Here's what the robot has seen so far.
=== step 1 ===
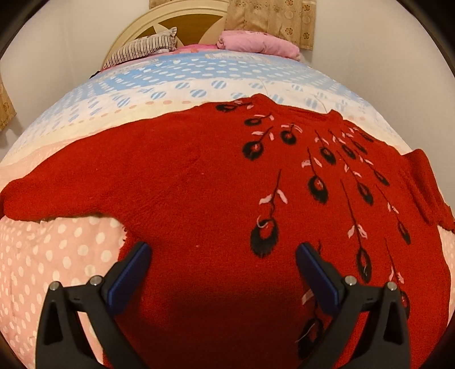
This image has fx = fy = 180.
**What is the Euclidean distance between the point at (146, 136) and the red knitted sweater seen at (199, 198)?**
Straight-line distance, the point at (146, 136) to the red knitted sweater seen at (199, 198): 109 mm.

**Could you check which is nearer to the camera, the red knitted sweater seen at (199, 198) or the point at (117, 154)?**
For the red knitted sweater seen at (199, 198) versus the point at (117, 154), closer to the camera is the red knitted sweater seen at (199, 198).

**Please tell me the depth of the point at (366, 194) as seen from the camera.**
In camera coordinates, the point at (366, 194) has a depth of 130 mm.

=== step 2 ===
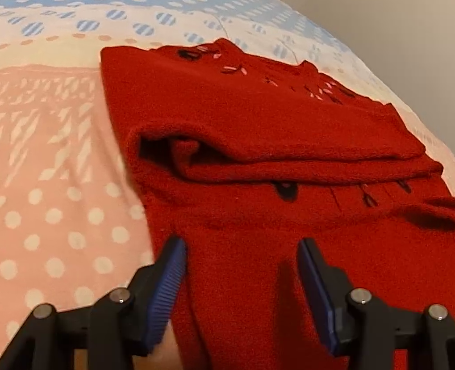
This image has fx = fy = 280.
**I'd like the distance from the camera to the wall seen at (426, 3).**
Seen from the camera, the wall seen at (426, 3) lies at a depth of 950 mm.

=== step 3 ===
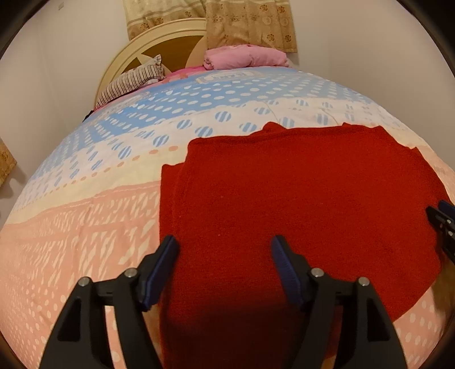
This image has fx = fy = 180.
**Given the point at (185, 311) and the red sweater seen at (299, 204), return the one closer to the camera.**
When the point at (185, 311) and the red sweater seen at (299, 204) are compared by distance to the camera, the closer is the point at (185, 311).

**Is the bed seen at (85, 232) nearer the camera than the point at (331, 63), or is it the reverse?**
Of the bed seen at (85, 232) and the point at (331, 63), the one in front from the camera's view is the bed seen at (85, 232).

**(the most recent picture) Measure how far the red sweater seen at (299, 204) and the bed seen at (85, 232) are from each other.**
A straight line from the red sweater seen at (299, 204) to the bed seen at (85, 232) would be 233 mm long.

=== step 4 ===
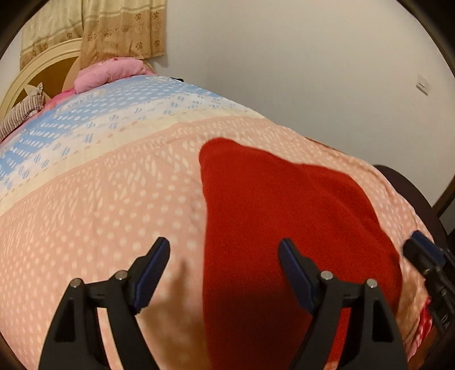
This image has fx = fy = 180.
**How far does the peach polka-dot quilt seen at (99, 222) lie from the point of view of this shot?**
The distance from the camera to the peach polka-dot quilt seen at (99, 222) is 180 mm.

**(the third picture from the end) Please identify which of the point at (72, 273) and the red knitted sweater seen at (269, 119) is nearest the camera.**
Looking at the point at (72, 273) and the red knitted sweater seen at (269, 119), what sits nearer the lens is the point at (72, 273).

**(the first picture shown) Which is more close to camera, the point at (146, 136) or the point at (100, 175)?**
Between the point at (100, 175) and the point at (146, 136), the nearer to the camera turns out to be the point at (100, 175).

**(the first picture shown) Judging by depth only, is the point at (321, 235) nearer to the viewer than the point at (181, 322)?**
nope

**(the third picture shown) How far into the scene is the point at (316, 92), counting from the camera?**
From where the picture was taken, the point at (316, 92) is about 376 mm away.

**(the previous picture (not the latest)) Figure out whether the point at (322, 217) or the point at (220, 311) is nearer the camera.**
Depth-wise, of the point at (220, 311) and the point at (322, 217), the nearer is the point at (220, 311).

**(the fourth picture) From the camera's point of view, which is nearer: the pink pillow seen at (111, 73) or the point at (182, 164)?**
The pink pillow seen at (111, 73) and the point at (182, 164) differ in depth, and the closer of them is the point at (182, 164).

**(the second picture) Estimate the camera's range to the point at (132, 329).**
Along the camera's viewing axis, the point at (132, 329) is 68 mm out.

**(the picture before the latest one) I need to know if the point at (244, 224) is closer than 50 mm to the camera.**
nope

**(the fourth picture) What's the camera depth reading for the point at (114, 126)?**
From where the picture was taken, the point at (114, 126) is about 353 mm away.

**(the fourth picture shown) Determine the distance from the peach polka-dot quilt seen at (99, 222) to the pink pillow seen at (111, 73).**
The pink pillow seen at (111, 73) lies at a distance from the peach polka-dot quilt seen at (99, 222) of about 1196 mm.

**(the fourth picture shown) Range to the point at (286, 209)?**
The depth of the point at (286, 209) is 151 mm.

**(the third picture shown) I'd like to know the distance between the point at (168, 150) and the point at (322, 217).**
Going straight from the point at (168, 150) to the point at (322, 217) covers 221 mm.

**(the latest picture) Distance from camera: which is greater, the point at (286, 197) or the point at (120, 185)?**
Comparing the point at (286, 197) with the point at (120, 185), the object at greater depth is the point at (120, 185).

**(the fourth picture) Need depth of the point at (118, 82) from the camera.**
The point at (118, 82) has a depth from the camera of 775 mm.

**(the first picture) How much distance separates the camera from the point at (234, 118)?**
The depth at the point at (234, 118) is 200 mm.

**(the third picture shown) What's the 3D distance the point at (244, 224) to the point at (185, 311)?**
The point at (244, 224) and the point at (185, 311) sit about 71 mm from each other.

